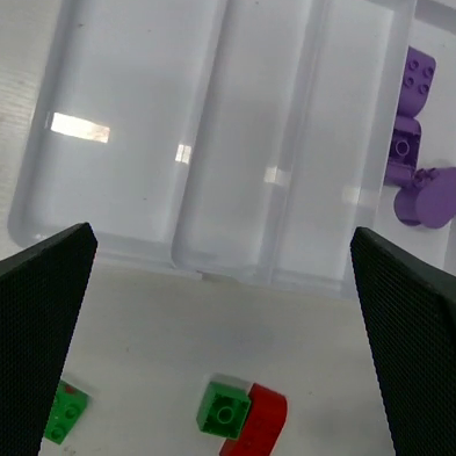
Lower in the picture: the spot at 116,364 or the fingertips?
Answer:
The spot at 116,364.
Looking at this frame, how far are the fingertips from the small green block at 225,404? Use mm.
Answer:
Roughly 250 mm.
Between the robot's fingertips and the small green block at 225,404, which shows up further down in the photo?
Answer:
The small green block at 225,404.
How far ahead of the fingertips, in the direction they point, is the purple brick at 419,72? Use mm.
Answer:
Roughly 244 mm.
